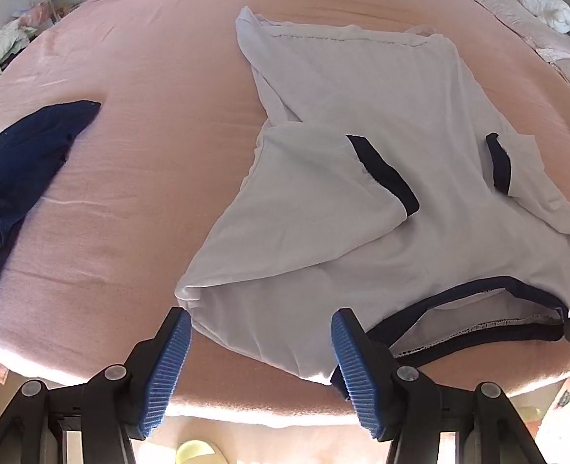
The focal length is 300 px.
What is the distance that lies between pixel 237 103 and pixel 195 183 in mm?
114

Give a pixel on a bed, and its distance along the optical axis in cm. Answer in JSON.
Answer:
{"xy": [165, 60], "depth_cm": 35.9}

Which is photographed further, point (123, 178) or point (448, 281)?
point (123, 178)

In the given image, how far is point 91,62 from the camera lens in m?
0.389

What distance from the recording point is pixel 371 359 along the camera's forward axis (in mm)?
83

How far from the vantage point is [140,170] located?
0.804ft

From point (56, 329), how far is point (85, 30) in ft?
2.391

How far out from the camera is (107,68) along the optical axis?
36.5 cm

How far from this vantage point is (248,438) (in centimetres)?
48.4

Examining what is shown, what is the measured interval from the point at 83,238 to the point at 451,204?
28.7 cm

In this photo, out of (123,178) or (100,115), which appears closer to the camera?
(123,178)

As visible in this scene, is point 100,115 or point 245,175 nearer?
point 245,175

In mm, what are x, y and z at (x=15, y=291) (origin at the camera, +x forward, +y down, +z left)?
(179, 51, 230)

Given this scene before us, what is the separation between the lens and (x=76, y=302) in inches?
7.06

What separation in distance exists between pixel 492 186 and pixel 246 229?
0.208 metres

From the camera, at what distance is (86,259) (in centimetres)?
19.8

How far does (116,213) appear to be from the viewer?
22.0 centimetres

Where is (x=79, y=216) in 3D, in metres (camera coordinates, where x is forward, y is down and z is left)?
(0.219, -0.014, 0.179)
